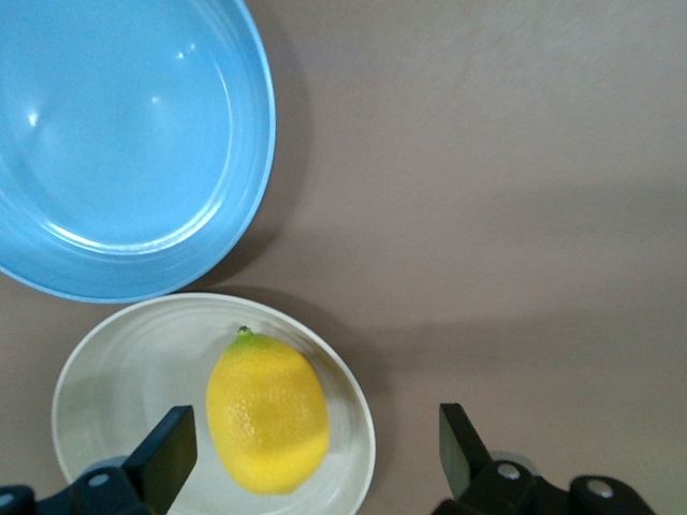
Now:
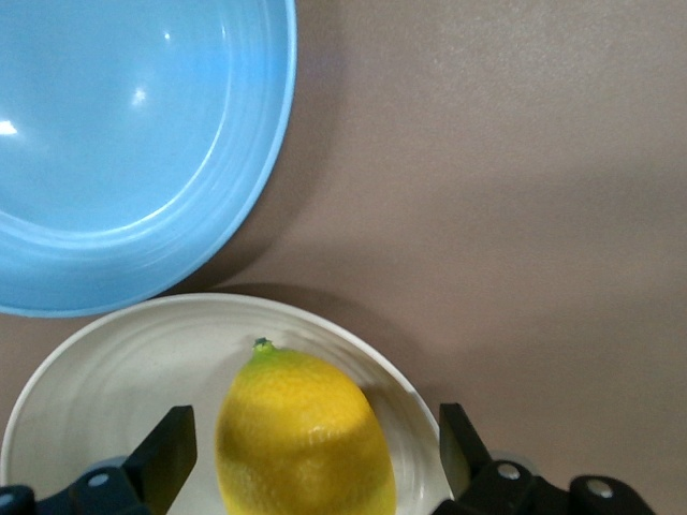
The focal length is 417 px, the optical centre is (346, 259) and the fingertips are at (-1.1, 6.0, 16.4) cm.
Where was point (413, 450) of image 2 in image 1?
[349, 413]
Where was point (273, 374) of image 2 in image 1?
[249, 351]
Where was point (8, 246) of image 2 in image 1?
[65, 250]
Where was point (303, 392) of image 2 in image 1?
[268, 364]
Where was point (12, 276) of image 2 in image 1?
[69, 272]
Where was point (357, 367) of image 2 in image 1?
[312, 351]
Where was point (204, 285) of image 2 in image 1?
[208, 284]
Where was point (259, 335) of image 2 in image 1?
[242, 323]
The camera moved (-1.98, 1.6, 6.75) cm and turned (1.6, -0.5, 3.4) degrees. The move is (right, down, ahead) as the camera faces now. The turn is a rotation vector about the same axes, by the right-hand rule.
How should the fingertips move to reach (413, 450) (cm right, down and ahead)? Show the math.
In image 1: (349, 413)
Lens distortion: small
Corrected for the turn = (349, 413) rotated by (-1.6, 0.5, -3.4) degrees = (362, 426)
Shift in x = 362 - 413 = -51 px
Pixels from centre = 362 - 346 = 16 px
Depth = (focal length × move right - pixels from centre × move ahead) / shift = (417 × (-1.98) - 16 × 6.75) / (-51) = (-825.66 - 108) / (-51) = -933.66 / (-51) = 18.3 cm
Right of the camera = (x - centre x) × depth / focal length = (413 - 346) × 18.3 / 417 = 2.9 cm
Down from the camera = (y - centre y) × depth / focal length = (450 - 259) × 18.3 / 417 = 8.4 cm
Offset = (right, down, depth) - fingertips = (2.9, 8.4, 18.3) - (-1.1, 6.0, 16.4) = (4.0, 2.4, 1.9) cm
Between the fingers? no
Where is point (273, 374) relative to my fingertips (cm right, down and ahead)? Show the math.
In image 1: (249, 351)
Lens distortion: small
Corrected for the turn = (249, 351) rotated by (-1.6, 0.5, -3.4) degrees = (258, 369)
Shift in x = 258 - 273 = -15 px
Pixels from centre = 258 - 346 = -88 px
Depth = (focal length × move right - pixels from centre × move ahead) / shift = (417 × (-1.98) - (-88) × 6.75) / (-15) = (-825.66 - (-594)) / (-15) = -231.66 / (-15) = 15.4 cm
Right of the camera = (x - centre x) × depth / focal length = (273 - 346) × 15.4 / 417 = -2.7 cm
Down from the camera = (y - centre y) × depth / focal length = (374 - 259) × 15.4 / 417 = 4.2 cm
Offset = (right, down, depth) - fingertips = (-2.7, 4.2, 15.4) - (-1.1, 6.0, 16.4) = (-1.6, -1.8, -1.0) cm
Between the fingers? maybe
